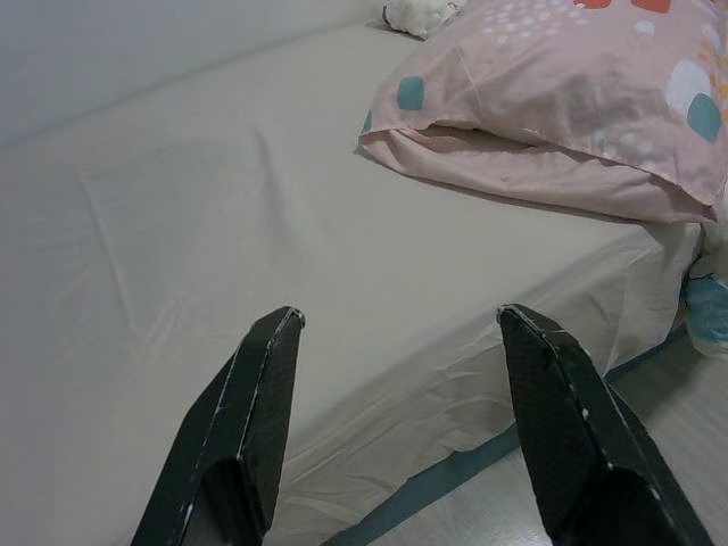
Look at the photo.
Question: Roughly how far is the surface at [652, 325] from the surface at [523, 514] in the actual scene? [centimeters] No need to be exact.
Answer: 37

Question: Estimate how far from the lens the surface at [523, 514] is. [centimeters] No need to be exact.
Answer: 75

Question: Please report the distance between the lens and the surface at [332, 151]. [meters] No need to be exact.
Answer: 0.68

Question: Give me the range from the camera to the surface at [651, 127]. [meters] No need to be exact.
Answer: 0.49

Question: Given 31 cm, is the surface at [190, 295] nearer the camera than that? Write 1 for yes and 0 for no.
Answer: 0

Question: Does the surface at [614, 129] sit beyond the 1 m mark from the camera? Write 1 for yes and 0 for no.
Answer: 0

